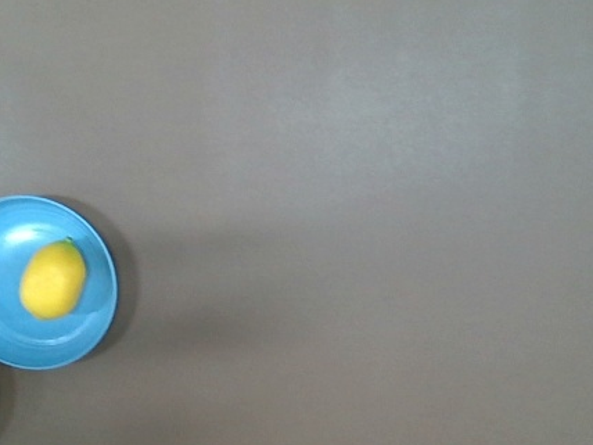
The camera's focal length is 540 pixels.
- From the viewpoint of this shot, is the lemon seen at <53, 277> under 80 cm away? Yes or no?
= Yes
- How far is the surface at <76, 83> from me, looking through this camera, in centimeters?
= 58.8
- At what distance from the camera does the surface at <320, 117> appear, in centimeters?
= 59.1
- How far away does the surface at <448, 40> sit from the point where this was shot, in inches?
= 23.0
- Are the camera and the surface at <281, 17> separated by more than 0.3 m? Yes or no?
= Yes
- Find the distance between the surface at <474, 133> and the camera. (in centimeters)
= 59.3
